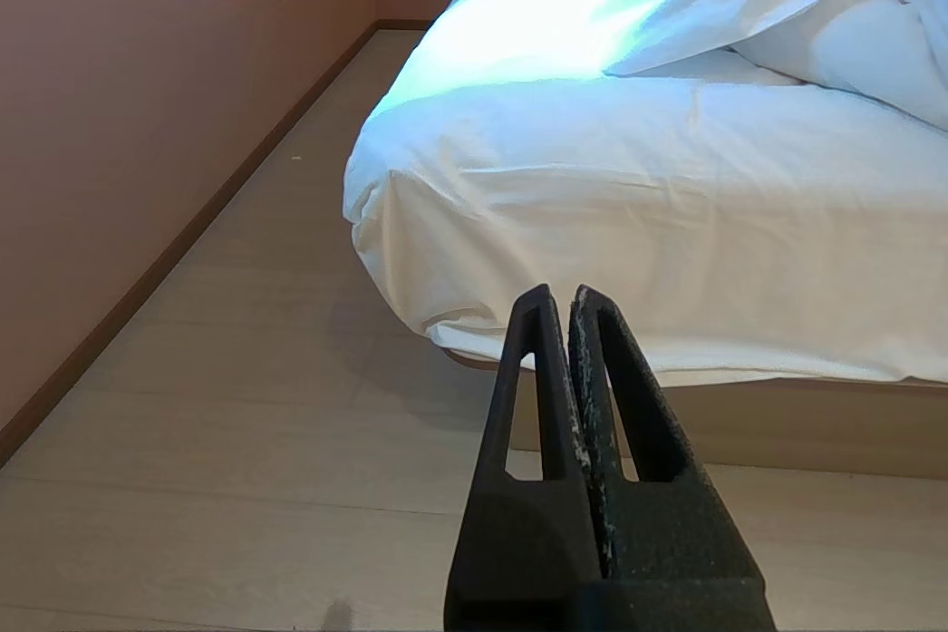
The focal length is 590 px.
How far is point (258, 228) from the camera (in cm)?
149.0
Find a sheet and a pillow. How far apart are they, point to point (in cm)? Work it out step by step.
Sheet: pixel (807, 238), depth ≈ 60.6 cm
Pillow: pixel (686, 28), depth ≈ 66.5 cm
Offset across the image ≈ 27.1 cm
Depth offset = 66.5 - 60.6 = 5.9 cm
Distance = sqrt(offset across the image^2 + depth offset^2) = sqrt(27.1^2 + 5.9^2) = 27.7 cm
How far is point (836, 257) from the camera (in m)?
0.61
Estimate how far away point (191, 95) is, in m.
1.42
